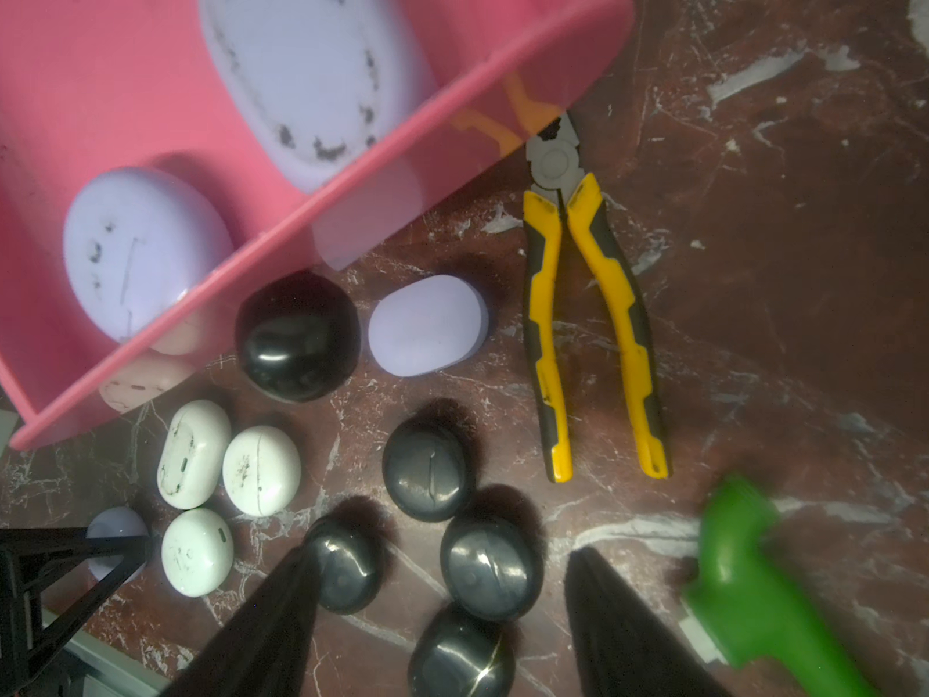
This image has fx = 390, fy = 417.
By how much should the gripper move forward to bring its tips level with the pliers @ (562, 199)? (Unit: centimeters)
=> 12.1 centimeters
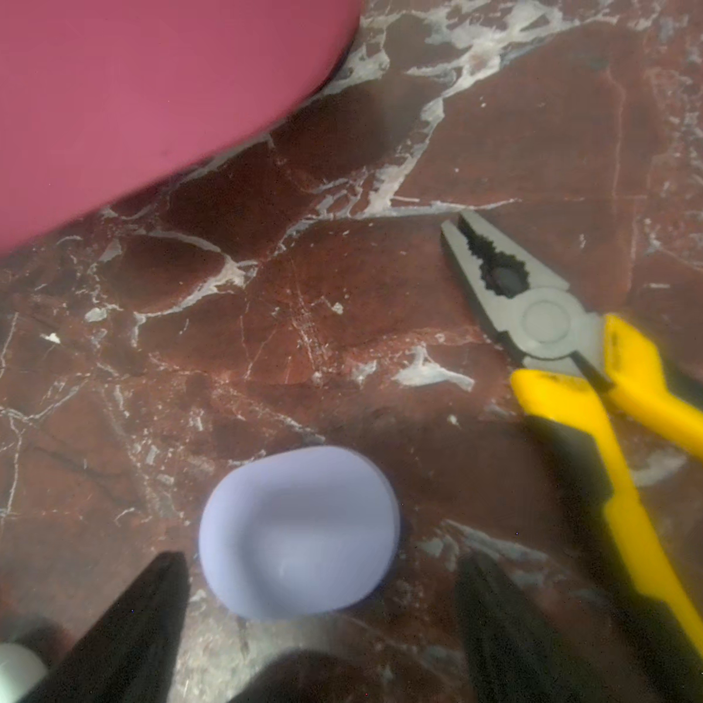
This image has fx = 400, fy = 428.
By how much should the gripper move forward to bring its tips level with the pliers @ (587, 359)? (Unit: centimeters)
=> 3.4 centimeters
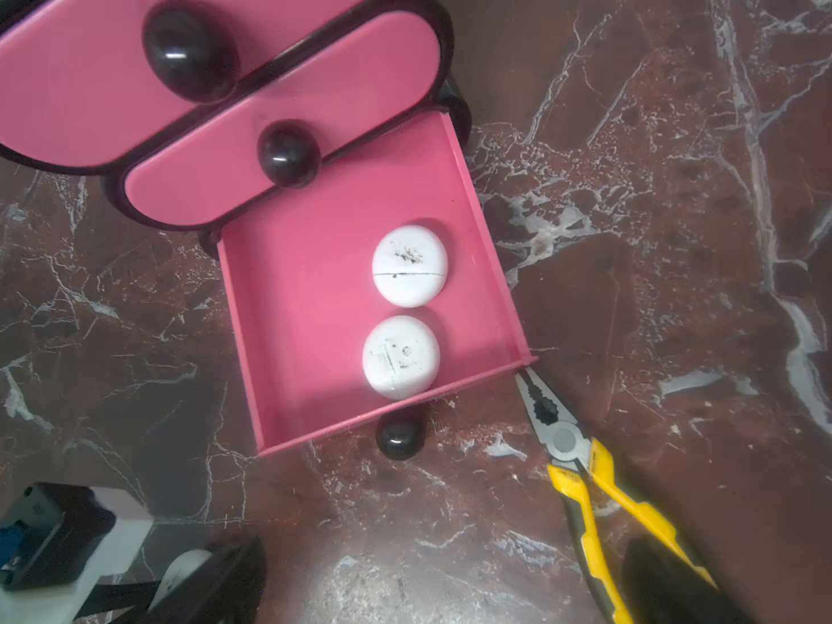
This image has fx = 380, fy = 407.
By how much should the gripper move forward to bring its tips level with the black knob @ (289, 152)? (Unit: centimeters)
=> 14.2 centimeters
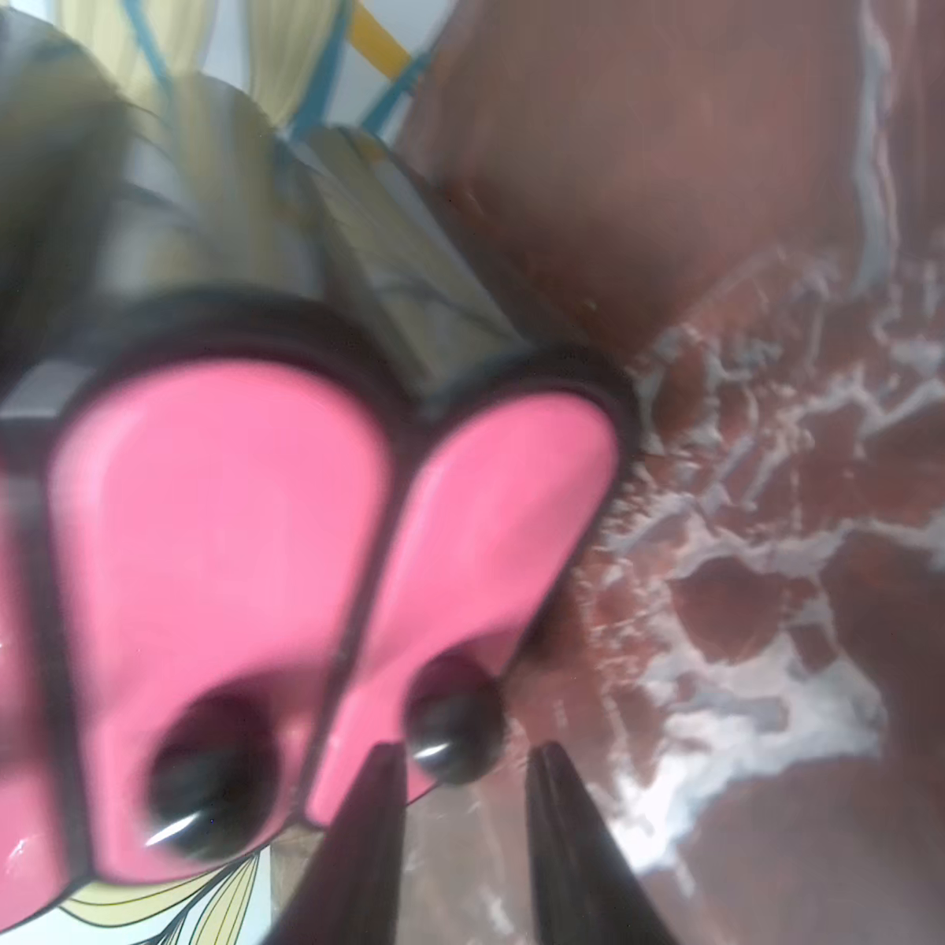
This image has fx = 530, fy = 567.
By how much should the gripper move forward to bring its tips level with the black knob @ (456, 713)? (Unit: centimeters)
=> 3.5 centimeters
